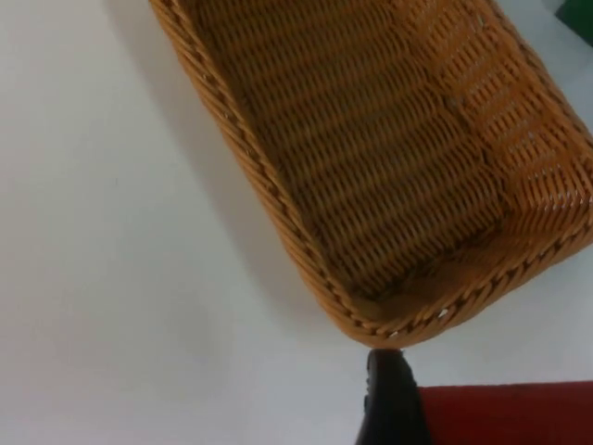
- Order the surface at column 441, row 93 and the surface at column 210, row 419 by distance to the camera: which is closest?
(a) the surface at column 210, row 419
(b) the surface at column 441, row 93
- a
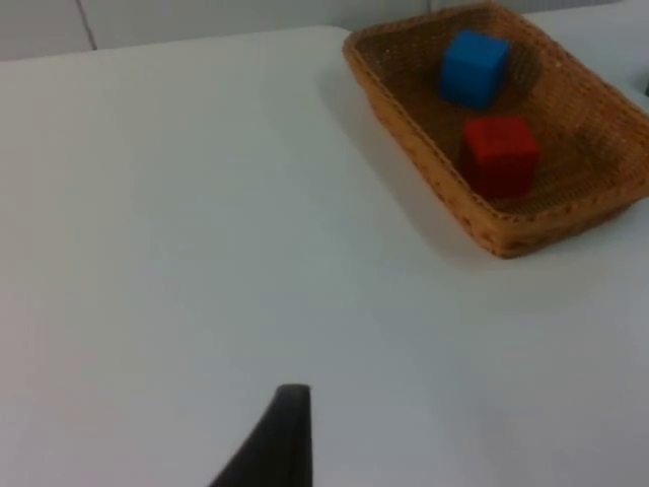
- Order the surface at column 117, row 216 and the surface at column 387, row 24 by distance to the camera: which is closest?
(a) the surface at column 117, row 216
(b) the surface at column 387, row 24
- a
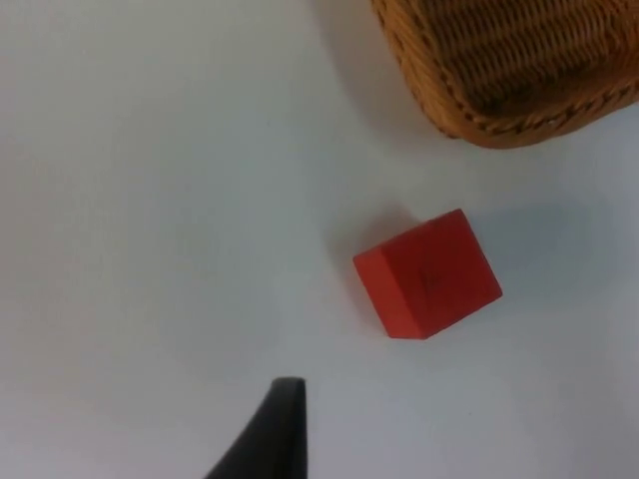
- Order the surface at column 122, row 439 and the surface at column 551, row 239 by distance to the camera: which is closest?
(a) the surface at column 551, row 239
(b) the surface at column 122, row 439
- b
